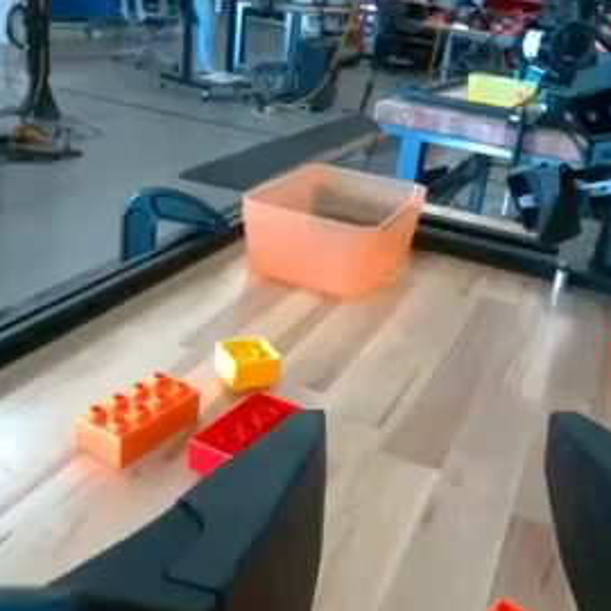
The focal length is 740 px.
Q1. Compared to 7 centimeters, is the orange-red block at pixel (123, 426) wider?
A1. No.

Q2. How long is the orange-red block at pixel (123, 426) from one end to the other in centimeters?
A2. 6.9 centimeters.

